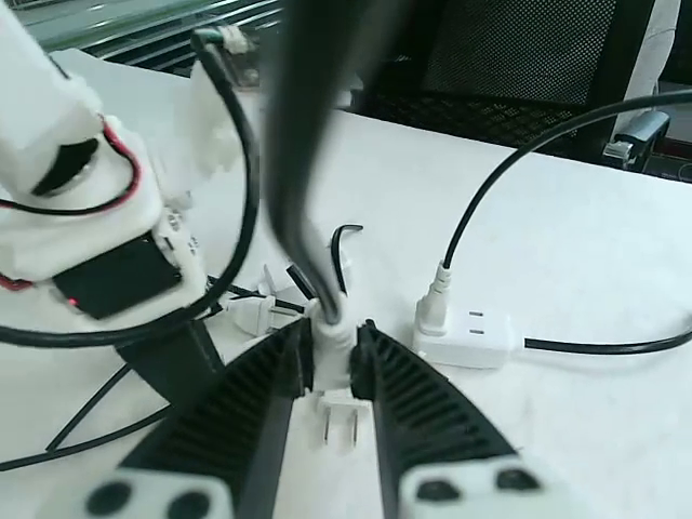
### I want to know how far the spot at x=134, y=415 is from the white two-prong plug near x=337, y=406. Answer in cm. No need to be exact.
10 cm.

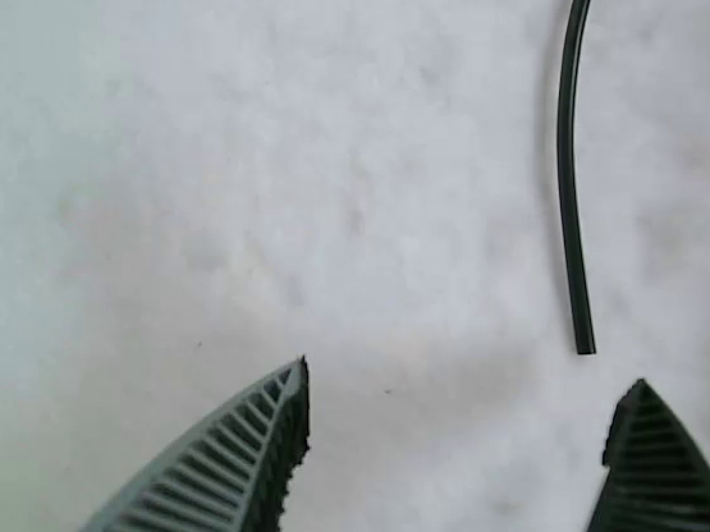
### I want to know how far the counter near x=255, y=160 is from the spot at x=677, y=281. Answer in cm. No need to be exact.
10 cm.

